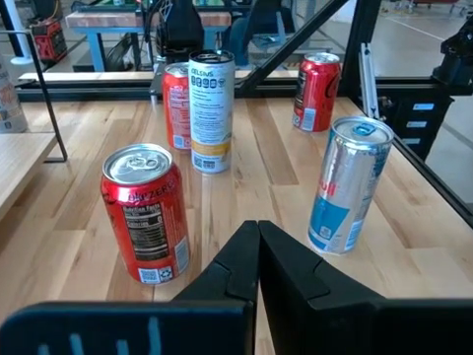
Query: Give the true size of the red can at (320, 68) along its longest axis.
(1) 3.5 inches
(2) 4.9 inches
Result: (2)
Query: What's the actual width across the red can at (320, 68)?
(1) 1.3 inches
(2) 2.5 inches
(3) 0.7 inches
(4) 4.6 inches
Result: (2)
